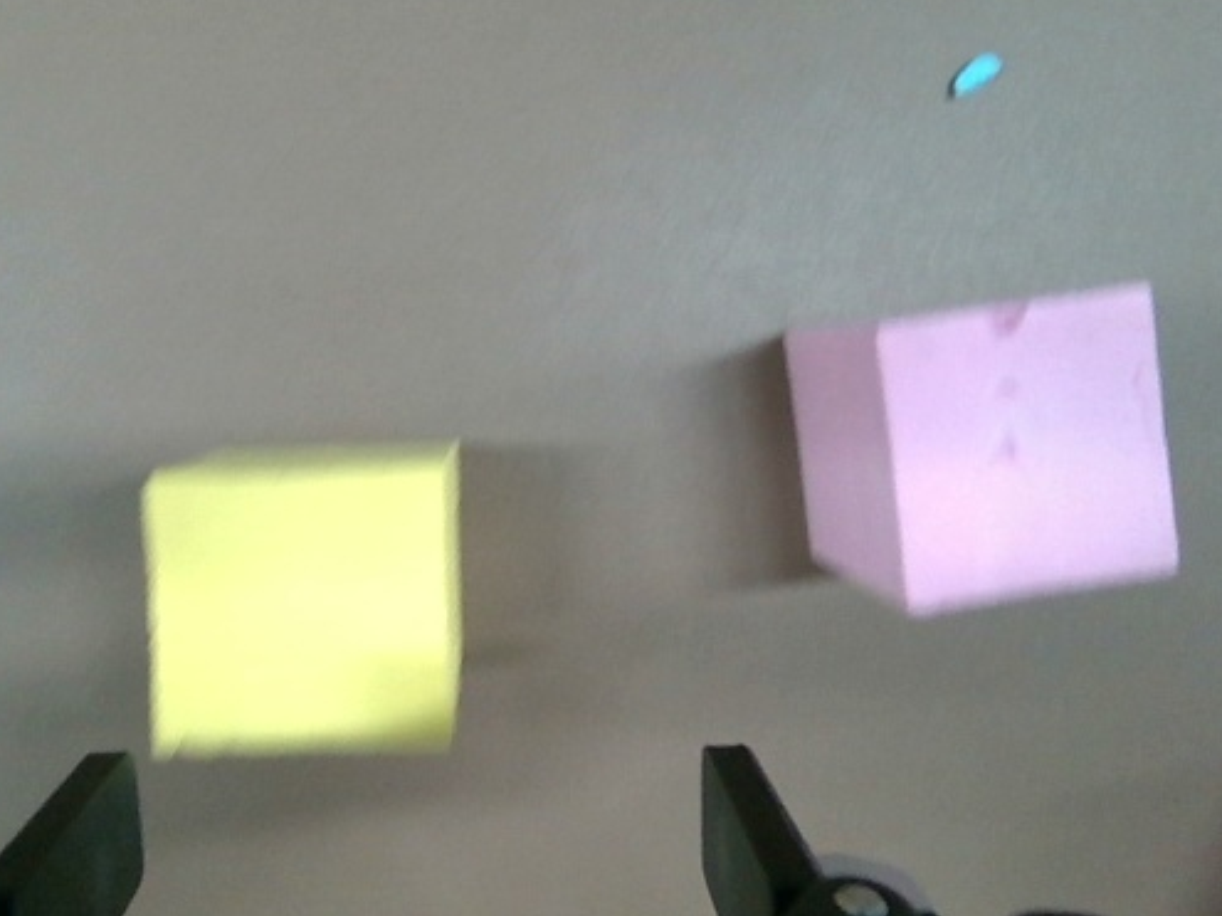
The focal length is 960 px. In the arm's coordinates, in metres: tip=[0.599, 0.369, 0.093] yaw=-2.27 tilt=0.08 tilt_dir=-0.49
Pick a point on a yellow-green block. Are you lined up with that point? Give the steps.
Yellow-green block: at (302, 566)
Where the gripper would land: (437, 689)
Gap right in the picture ≈ -0.028 m
Gap up in the picture ≈ 0.027 m
Picture right, in the arm's axes = (cos(yaw), sin(yaw)) = (cos(-2.27), sin(-2.27)) = (-0.644, -0.765)
Picture up, in the arm's axes = (-sin(yaw), cos(yaw)) = (0.765, -0.644)
Move = gap right · picture right + gap up · picture up = -0.028 · (-0.644, -0.765) + 0.027 · (0.765, -0.644) = (0.039, 0.004) m
New position = tip + move = (0.599, 0.369) + (0.039, 0.004) = (0.638, 0.373) m
Distance to move = √(0.039² + 0.004²) = 0.039 m
Lined up (within 0.02 m)? 0.039 ≥ 0.02, so no
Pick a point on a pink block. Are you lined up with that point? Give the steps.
Pink block: at (983, 445)
Where the gripper would land: (437, 689)
Gap right in the picture ≈ 0.116 m
Gap up in the picture ≈ 0.048 m
Picture right, in the arm's axes = (cos(yaw), sin(yaw)) = (cos(-2.27), sin(-2.27)) = (-0.644, -0.765)
Picture up, in the arm's axes = (-sin(yaw), cos(yaw)) = (0.765, -0.644)
Move = gap right · picture right + gap up · picture up = 0.116 · (-0.644, -0.765) + 0.048 · (0.765, -0.644) = (-0.038, -0.120) m
New position = tip + move = (0.599, 0.369) + (-0.038, -0.120) = (0.561, 0.249) m
Distance to move = √((-0.038)² + (-0.120)²) = 0.126 m
Lined up (within 0.02 m)? 0.126 ≥ 0.02, so no
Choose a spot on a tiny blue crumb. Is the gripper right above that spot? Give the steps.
Tiny blue crumb: at (983, 67)
Where the gripper would land: (437, 689)
Gap right in the picture ≈ 0.145 m
Gap up in the picture ≈ 0.146 m
Picture right, in the arm's axes = (cos(yaw), sin(yaw)) = (cos(-2.27), sin(-2.27)) = (-0.644, -0.765)
Picture up, in the arm's axes = (-sin(yaw), cos(yaw)) = (0.765, -0.644)
Move = gap right · picture right + gap up · picture up = 0.145 · (-0.644, -0.765) + 0.146 · (0.765, -0.644) = (0.018, -0.205) m
New position = tip + move = (0.599, 0.369) + (0.018, -0.205) = (0.617, 0.164) m
Distance to move = √(0.018² + (-0.205)²) = 0.206 m
Lined up (within 0.02 m)? 0.206 ≥ 0.02, so no
